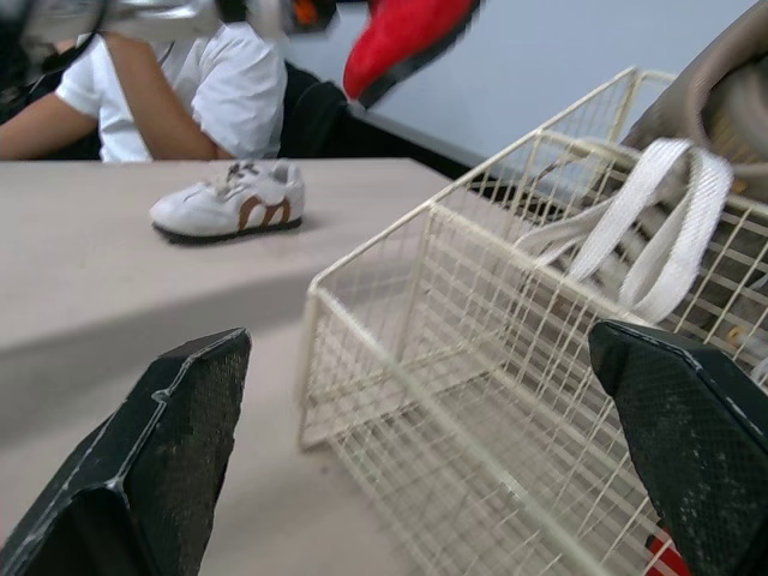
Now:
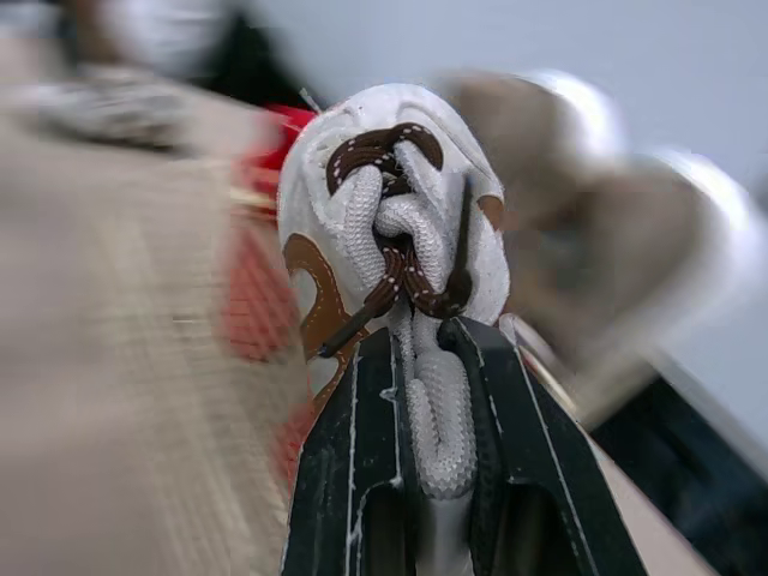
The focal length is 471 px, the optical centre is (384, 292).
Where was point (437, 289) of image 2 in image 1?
moved
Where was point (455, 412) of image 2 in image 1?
moved
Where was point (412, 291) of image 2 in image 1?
moved
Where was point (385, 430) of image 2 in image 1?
on the gripper
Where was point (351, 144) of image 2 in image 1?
moved
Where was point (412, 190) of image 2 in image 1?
moved
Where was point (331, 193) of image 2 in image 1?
moved
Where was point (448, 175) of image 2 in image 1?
moved
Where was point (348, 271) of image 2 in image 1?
moved
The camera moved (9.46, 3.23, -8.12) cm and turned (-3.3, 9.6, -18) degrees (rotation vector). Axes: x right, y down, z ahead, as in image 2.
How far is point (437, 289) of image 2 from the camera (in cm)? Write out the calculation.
In image 1: it moved, so can't triangulate
Depth by eye ≈ 9.1 cm
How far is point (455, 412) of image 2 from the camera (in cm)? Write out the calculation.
In image 1: it moved, so can't triangulate
Depth by eye ≈ 6.9 cm
